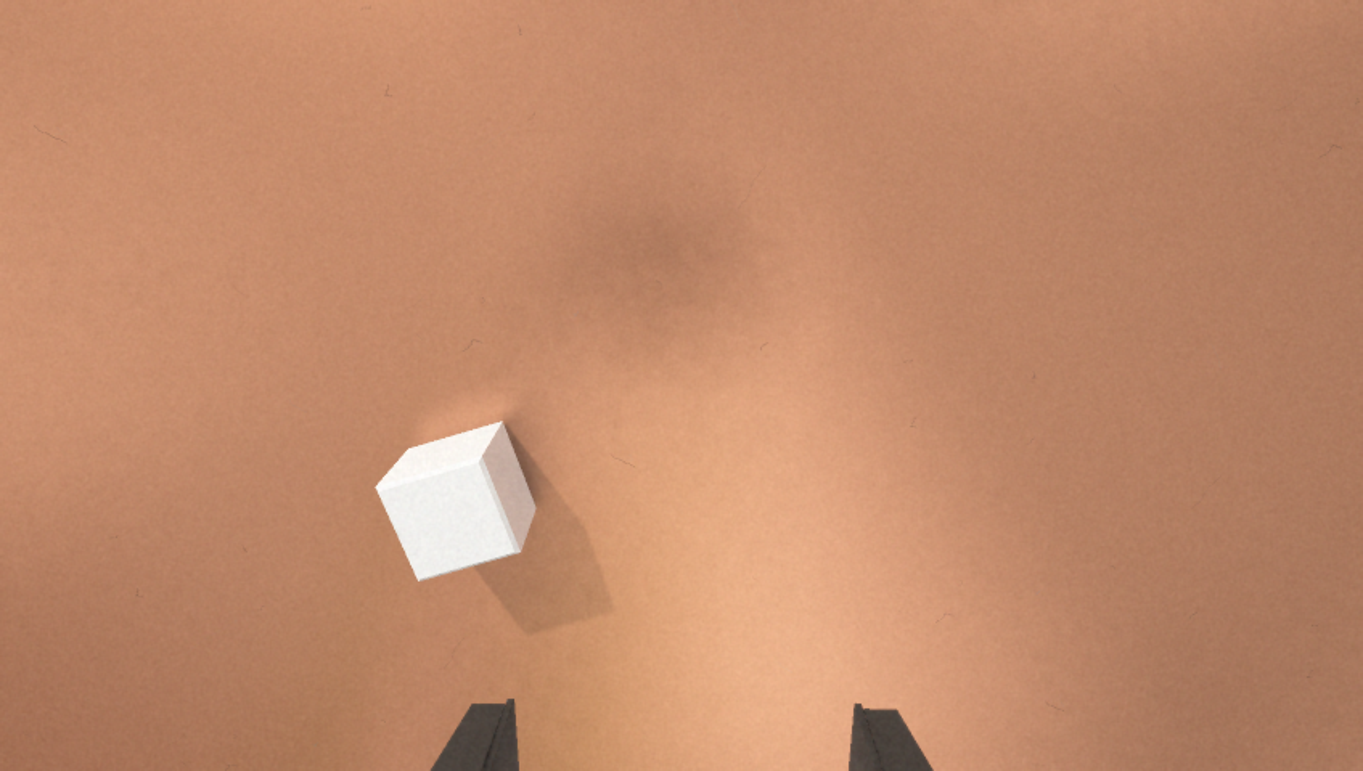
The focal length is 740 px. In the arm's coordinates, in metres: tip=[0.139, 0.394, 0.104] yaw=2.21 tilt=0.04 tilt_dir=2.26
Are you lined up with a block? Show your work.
Block: pixel (458, 501)
Spot straight below the gripper: (667, 416)
Error right in the image: about -0.062 m
Error up in the image: about -0.015 m
Image right, in the arm's axes = (cos(yaw), sin(yaw)) = (cos(2.21), sin(2.21)) = (-0.597, 0.803)
Image up, in the arm's axes = (-sin(yaw), cos(yaw)) = (-0.803, -0.597)
Move = error right * image right + error up * image up = -0.062 * (-0.597, 0.803) + (-0.015) * (-0.803, -0.597) = (0.049, -0.041) m
New position = tip + move = (0.139, 0.394) + (0.049, -0.041) = (0.188, 0.353) m
Length of the move = sqrt(0.049^2 + (-0.041)^2) = 0.064 m
Lined up (within 0.02 m)? 0.064 >= 0.02, so no
